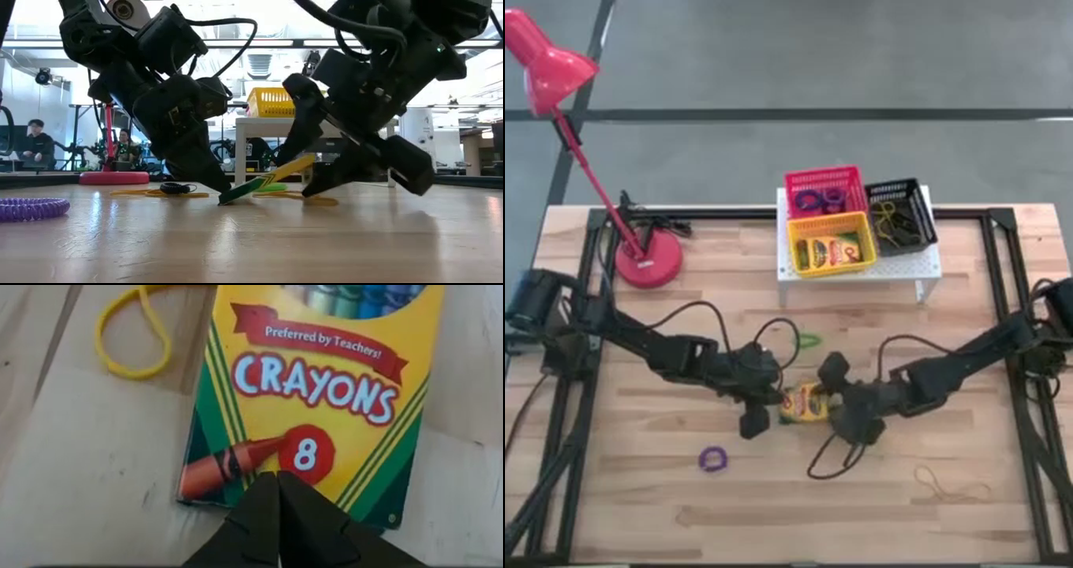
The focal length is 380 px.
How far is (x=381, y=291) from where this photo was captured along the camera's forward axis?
0.110 meters

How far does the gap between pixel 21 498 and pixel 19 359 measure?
0.036 meters

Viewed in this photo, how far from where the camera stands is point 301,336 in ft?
0.346

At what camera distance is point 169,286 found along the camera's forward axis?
0.389 ft

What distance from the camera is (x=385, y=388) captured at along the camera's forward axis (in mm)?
109

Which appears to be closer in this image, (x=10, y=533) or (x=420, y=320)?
(x=10, y=533)

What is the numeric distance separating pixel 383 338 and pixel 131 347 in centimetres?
7.3

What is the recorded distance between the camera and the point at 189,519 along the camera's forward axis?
9.8cm

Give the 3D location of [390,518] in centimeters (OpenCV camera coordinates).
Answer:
(3.9, 2.6, 10.8)

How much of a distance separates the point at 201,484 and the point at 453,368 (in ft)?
0.371

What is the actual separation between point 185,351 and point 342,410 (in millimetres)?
49

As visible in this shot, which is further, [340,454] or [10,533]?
[340,454]

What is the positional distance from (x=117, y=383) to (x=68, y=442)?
0.067 feet

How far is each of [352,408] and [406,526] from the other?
0.042 metres

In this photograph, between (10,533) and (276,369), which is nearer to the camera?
(10,533)

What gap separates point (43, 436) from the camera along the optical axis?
92mm

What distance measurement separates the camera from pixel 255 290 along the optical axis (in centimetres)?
10.5

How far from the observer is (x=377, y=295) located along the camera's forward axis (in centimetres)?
11.0

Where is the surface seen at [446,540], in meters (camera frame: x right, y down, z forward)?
(0.061, 0.036, 0.120)

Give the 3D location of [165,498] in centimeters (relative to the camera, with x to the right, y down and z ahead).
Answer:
(-2.2, 1.9, 9.8)

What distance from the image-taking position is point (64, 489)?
0.091 meters
